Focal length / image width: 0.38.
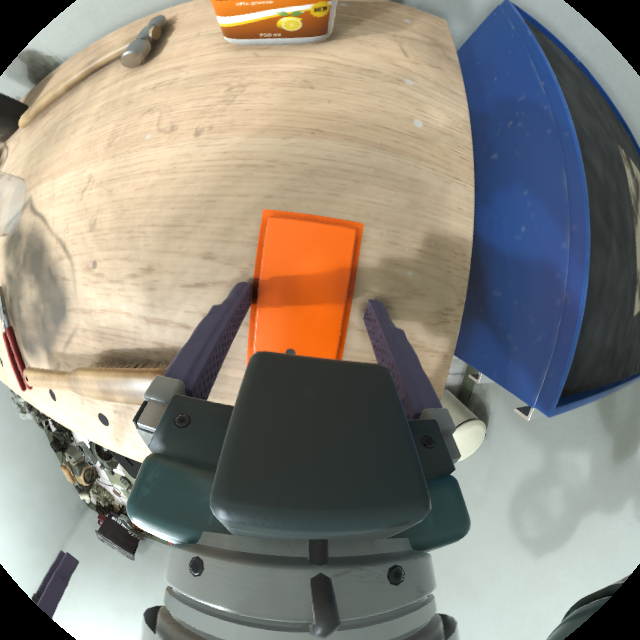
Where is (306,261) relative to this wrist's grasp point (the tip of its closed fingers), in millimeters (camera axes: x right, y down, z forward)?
(-2, -26, -8)

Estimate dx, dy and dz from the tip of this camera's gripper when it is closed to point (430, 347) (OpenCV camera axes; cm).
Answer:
(9.9, 3.6, 1.8)

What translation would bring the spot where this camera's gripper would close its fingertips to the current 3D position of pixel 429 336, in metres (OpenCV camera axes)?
(0.097, 0.027, 0.016)

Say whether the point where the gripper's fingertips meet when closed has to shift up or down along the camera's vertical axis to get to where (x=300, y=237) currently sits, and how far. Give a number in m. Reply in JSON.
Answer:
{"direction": "up", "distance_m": 0.042}

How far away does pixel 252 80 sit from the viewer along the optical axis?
12.8 cm

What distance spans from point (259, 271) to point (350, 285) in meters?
0.065

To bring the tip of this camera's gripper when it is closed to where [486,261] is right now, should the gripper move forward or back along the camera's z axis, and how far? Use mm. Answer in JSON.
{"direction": "forward", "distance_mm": 32}

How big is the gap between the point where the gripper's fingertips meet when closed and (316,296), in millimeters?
6

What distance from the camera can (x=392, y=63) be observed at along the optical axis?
12.7cm

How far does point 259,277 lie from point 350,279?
0.064m

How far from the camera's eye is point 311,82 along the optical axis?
13.2cm

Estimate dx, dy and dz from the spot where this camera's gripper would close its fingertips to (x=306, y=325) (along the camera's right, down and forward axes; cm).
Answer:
(-0.2, 1.7, 0.1)

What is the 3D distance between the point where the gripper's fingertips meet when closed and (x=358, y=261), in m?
0.045

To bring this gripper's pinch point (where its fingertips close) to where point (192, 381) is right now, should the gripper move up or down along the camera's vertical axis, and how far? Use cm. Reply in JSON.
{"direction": "down", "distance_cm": 3.5}

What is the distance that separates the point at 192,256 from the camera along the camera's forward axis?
0.521ft

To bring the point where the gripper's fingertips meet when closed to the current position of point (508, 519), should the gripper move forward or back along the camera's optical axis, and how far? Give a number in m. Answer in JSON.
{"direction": "forward", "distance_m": 0.405}

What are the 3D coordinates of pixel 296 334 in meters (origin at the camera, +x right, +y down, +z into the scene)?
(-0.017, 0.010, 0.170)

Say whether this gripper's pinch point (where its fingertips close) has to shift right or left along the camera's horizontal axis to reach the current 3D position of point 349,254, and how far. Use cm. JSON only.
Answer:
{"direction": "right", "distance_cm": 2.8}

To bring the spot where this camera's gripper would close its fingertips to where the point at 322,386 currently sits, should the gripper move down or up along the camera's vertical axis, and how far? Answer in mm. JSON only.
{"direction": "down", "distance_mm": 25}

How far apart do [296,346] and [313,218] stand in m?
0.091
